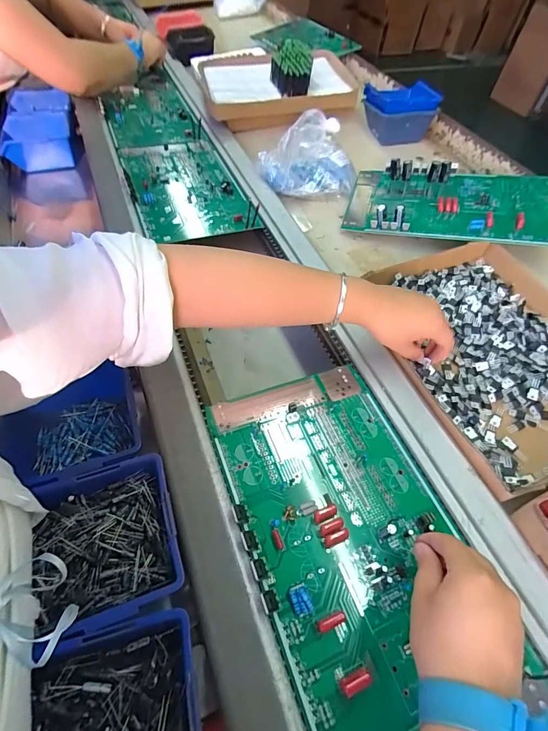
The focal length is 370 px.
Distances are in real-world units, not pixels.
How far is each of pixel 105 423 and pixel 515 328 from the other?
0.505 meters

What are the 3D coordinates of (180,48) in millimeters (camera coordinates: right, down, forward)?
(-285, -968, 1119)

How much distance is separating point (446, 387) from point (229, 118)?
28.76 inches

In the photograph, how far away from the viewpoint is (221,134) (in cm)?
79.5

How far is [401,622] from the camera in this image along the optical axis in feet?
0.968

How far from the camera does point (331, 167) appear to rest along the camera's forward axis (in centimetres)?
66.9

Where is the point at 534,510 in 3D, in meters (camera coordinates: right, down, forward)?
(0.228, 0.127, 0.321)

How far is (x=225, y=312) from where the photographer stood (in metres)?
0.343

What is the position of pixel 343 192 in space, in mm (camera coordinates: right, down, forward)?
(128, -317, 672)

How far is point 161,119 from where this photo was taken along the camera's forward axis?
2.722 feet

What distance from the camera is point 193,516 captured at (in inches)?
12.57

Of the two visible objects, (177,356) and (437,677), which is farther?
(177,356)

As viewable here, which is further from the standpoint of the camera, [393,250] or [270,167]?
[270,167]

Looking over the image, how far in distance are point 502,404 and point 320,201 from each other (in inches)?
17.95

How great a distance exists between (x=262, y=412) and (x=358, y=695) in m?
0.241

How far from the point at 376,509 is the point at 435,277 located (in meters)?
0.341

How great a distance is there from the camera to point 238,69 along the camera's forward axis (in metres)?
0.910

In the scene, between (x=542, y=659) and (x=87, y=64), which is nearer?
(x=542, y=659)

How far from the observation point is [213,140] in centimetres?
78.5

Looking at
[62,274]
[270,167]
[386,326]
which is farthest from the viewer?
[270,167]

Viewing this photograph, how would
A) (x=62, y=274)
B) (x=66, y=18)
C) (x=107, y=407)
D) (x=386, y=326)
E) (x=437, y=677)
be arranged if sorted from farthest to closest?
(x=66, y=18) > (x=107, y=407) > (x=386, y=326) > (x=62, y=274) > (x=437, y=677)

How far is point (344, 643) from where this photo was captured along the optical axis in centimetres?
28.3
